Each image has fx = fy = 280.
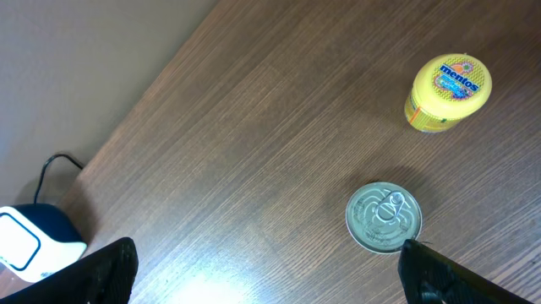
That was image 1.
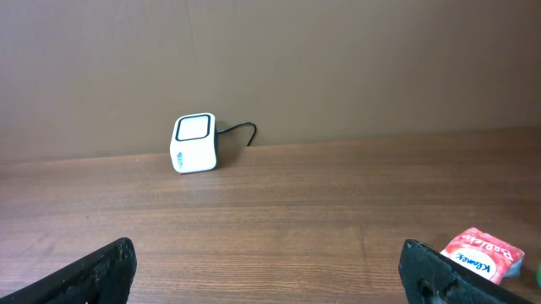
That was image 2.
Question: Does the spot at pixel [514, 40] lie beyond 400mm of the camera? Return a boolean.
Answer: True

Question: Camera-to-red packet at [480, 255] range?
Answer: 261mm from the camera.

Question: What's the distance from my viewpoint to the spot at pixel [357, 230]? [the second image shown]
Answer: Approximately 361mm.

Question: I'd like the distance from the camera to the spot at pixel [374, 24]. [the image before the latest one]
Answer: Roughly 347mm from the viewpoint.

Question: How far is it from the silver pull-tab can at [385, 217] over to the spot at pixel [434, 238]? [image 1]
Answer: Estimated: 64mm.

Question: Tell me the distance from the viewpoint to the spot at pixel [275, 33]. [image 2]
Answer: Looks like 554mm.

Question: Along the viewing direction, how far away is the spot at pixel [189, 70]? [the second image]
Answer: It's 603mm away.

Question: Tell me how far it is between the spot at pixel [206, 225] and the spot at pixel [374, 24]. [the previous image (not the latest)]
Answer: Best guess: 352mm.

